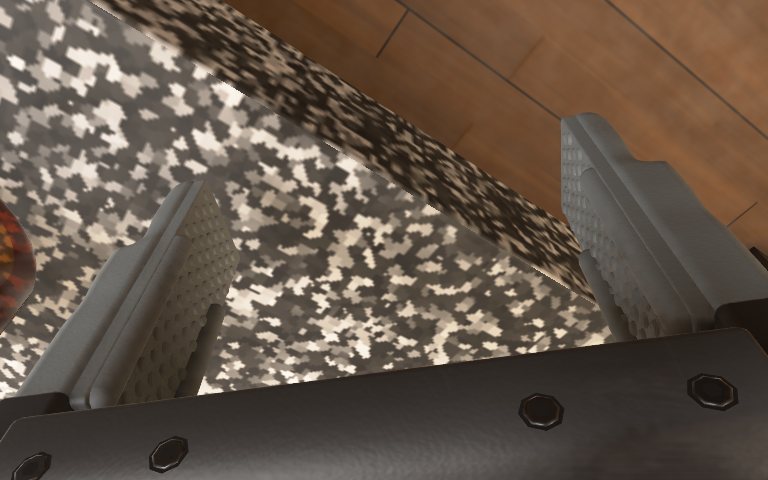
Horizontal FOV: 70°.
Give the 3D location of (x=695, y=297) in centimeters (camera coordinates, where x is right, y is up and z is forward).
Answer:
(4.7, -0.9, 8.2)

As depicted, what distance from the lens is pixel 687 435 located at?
54mm

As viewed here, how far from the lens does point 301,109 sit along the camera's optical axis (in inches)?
6.72

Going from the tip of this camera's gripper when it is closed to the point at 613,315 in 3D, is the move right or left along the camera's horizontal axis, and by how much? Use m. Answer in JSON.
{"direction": "right", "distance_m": 0.046}

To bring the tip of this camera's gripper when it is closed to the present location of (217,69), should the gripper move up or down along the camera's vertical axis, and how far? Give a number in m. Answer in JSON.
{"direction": "up", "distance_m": 0.036}

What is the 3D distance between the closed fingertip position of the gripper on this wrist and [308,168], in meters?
0.032

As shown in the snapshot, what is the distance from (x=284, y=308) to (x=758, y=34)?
3.228 ft

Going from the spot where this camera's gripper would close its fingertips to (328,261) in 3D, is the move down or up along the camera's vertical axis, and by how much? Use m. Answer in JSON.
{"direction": "down", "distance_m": 0.021}

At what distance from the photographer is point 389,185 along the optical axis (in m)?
0.174

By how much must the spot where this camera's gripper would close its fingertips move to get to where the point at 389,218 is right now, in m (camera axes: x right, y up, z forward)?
(0.001, -0.006, 0.028)

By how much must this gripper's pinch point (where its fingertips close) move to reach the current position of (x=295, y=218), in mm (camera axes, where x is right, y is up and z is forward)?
(-30, -6, 29)

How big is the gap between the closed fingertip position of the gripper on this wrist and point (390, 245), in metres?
0.038

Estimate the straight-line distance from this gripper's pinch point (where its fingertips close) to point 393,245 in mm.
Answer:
38

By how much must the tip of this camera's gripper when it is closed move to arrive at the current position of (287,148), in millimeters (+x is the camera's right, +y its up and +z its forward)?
(-30, 15, 14)

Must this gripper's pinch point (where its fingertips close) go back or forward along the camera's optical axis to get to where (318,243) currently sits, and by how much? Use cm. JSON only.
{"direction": "forward", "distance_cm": 3.4}

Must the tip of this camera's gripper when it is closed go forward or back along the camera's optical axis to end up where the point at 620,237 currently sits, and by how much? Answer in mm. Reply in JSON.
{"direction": "back", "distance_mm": 54}

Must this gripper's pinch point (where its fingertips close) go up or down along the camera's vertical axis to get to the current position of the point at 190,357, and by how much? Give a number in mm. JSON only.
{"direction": "down", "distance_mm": 40}

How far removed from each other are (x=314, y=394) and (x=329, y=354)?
0.153 m

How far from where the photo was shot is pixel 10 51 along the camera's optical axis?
5.93 inches

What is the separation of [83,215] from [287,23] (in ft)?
2.496
